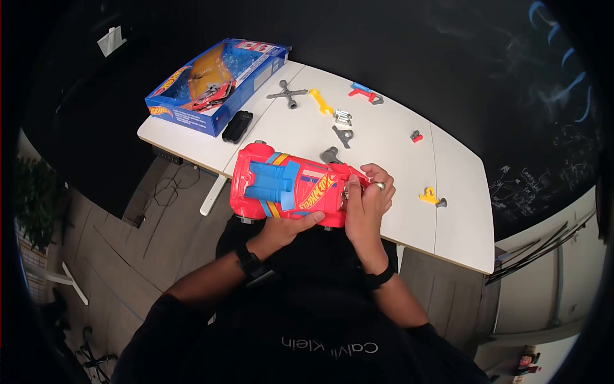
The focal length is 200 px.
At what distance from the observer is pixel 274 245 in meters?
0.325

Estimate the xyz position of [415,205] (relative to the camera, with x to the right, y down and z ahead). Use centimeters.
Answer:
(30.3, 3.1, 52.0)

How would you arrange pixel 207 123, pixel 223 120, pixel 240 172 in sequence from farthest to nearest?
1. pixel 223 120
2. pixel 207 123
3. pixel 240 172

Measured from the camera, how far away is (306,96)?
1.985 ft

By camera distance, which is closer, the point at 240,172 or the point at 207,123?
the point at 240,172

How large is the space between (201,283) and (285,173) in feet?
0.784

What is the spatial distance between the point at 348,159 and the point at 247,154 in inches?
12.72

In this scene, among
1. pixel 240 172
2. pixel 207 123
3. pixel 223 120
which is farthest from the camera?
pixel 223 120

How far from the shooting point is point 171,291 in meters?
0.256

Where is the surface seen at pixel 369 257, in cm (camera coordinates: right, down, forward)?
(9.3, 10.2, 29.9)

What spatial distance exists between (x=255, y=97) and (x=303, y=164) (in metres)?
0.423

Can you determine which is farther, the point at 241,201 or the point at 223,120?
the point at 223,120

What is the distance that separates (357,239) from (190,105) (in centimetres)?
50.4

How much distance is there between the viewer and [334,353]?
0.613 ft

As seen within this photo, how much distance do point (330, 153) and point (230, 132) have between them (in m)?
0.271

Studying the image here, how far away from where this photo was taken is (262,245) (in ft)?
1.076

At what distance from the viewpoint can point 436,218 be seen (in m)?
0.506

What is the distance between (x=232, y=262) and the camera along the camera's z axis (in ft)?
1.021

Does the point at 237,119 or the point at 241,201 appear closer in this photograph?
the point at 241,201

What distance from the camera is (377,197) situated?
30.8 cm

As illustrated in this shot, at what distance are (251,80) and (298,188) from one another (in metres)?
0.438

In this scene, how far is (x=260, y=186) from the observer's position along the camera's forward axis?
0.284m

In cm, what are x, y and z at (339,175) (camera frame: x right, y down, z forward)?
(4.5, -3.2, 31.7)
